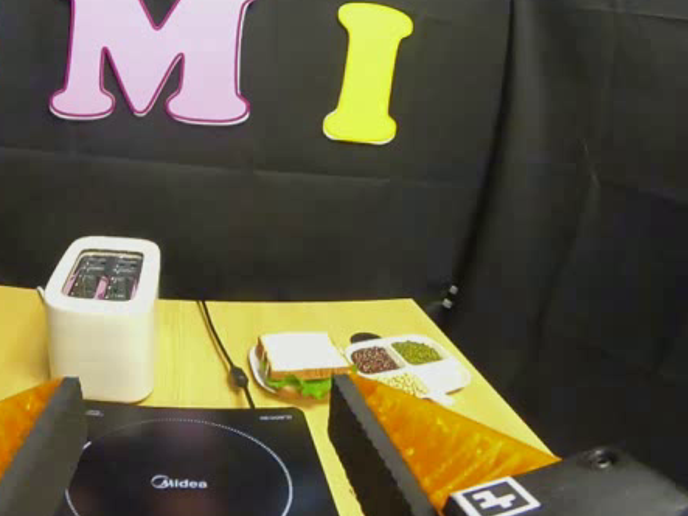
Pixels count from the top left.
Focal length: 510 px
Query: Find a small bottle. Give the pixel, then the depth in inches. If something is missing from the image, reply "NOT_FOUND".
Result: NOT_FOUND
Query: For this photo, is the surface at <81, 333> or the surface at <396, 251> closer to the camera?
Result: surface at <81, 333>
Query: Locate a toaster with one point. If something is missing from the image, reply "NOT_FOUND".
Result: <100, 316>
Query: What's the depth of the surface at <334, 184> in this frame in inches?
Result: 40.4
